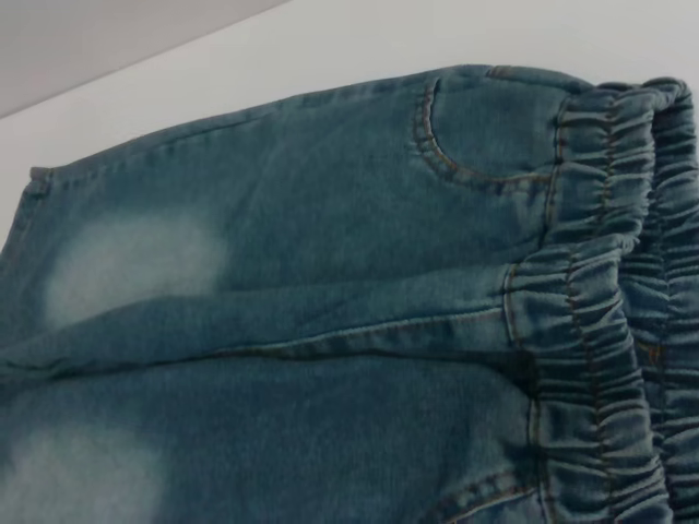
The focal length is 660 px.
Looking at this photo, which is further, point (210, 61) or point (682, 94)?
point (210, 61)

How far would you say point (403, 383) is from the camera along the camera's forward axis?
280mm

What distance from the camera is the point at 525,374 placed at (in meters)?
0.257

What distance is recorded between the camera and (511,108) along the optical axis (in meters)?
0.320

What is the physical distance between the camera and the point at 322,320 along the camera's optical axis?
0.301 metres

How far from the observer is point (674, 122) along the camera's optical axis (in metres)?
0.289

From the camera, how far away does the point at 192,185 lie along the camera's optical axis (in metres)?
0.440

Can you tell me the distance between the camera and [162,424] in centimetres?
34.6

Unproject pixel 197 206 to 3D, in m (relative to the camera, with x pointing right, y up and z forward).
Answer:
(-0.103, 0.037, 0.428)

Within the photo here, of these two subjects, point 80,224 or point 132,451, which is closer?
point 132,451

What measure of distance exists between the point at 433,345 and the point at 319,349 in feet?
0.195

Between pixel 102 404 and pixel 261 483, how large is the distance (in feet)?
0.397

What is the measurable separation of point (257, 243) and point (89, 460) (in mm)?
150

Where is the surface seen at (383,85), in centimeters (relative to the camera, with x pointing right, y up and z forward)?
(1.6, 10.3, 38.5)

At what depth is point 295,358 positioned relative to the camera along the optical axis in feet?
1.044

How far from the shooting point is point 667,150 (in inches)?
11.24

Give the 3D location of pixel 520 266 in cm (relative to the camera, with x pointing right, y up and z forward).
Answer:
(6.6, -0.1, 26.6)

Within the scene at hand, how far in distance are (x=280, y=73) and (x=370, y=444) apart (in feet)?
0.912

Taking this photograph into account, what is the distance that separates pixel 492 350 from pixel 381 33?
24.1 centimetres

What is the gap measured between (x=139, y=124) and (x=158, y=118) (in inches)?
0.85

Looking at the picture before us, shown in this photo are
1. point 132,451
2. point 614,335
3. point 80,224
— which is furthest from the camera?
point 80,224

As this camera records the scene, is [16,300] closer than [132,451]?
No

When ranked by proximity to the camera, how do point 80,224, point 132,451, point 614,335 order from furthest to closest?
point 80,224 → point 132,451 → point 614,335
